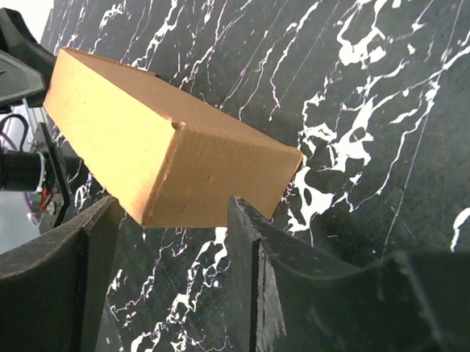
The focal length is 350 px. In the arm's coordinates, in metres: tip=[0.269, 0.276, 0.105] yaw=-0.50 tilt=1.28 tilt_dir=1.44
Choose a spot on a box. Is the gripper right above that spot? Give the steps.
Box: at (170, 154)
Where the gripper would land: (291, 212)
Error right in the image ≈ 0.003 m
Error up in the image ≈ 0.021 m
Image right, in the arm's axes = (cos(yaw), sin(yaw)) = (cos(-0.50), sin(-0.50)) = (0.878, -0.479)
Image up, in the arm's axes = (-sin(yaw), cos(yaw)) = (0.479, 0.878)
Move = error right × image right + error up × image up = 0.003 × (0.878, -0.479) + 0.021 × (0.479, 0.878) = (0.013, 0.017) m
Goal = tip + move = (0.269, 0.276) + (0.013, 0.017) = (0.282, 0.293) m
Length of the move = √(0.013² + 0.017²) = 0.021 m
Lined up (within 0.02 m)? 0.021 ≥ 0.02, so no
